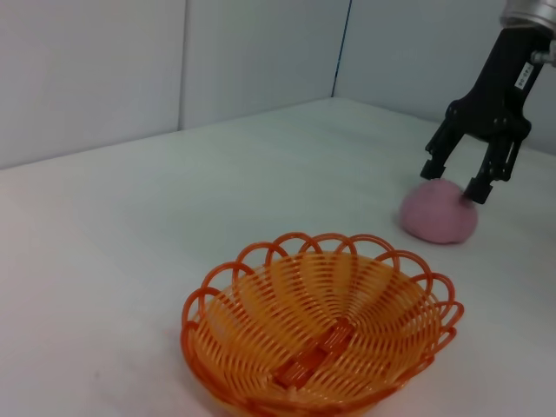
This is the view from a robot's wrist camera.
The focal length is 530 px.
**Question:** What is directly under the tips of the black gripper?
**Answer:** A rounded pink object

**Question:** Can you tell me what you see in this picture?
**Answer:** An orange woven basket with a looped rim sits on a white surface, with a black gripper over a rounded pink object behind it and pale panels in the background.

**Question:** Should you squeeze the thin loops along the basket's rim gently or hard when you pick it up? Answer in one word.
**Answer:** Gently

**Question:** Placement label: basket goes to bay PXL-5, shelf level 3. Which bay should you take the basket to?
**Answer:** The basket should go to bay PXL-5.

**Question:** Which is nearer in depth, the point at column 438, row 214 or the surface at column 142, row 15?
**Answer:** the point at column 438, row 214

